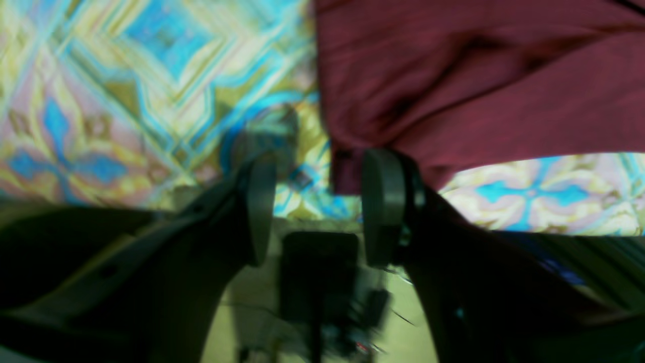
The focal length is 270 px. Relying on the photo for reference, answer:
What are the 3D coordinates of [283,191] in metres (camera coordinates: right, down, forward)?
(-0.023, 0.004, 0.144)

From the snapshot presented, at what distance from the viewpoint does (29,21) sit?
0.118m

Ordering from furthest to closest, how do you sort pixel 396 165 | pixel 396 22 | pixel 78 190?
1. pixel 78 190
2. pixel 396 22
3. pixel 396 165

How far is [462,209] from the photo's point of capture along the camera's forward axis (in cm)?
14.9

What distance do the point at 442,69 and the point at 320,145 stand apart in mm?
65

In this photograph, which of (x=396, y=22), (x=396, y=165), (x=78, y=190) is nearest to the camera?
(x=396, y=165)

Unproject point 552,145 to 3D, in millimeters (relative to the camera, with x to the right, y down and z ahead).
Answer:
(111, -19, 134)

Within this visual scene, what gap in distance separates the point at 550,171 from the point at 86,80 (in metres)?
0.231

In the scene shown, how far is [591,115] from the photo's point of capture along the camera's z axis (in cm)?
12.8

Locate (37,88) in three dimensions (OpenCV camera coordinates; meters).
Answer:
(-0.138, -0.045, 0.127)

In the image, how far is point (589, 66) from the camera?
121 mm

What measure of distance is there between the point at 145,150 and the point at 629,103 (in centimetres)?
23.5

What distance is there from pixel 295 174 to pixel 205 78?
0.060 meters

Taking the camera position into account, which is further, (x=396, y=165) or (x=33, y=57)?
(x=33, y=57)

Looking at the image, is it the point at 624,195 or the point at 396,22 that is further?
the point at 624,195

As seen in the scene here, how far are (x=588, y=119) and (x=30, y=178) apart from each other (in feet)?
0.936

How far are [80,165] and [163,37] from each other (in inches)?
3.17

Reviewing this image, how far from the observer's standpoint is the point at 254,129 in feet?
0.436

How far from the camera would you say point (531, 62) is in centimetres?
12.2

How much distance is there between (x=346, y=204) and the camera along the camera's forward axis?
5.76 inches

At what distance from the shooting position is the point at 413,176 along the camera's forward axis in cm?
8.6

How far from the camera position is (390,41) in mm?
118

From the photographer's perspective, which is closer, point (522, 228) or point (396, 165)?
point (396, 165)
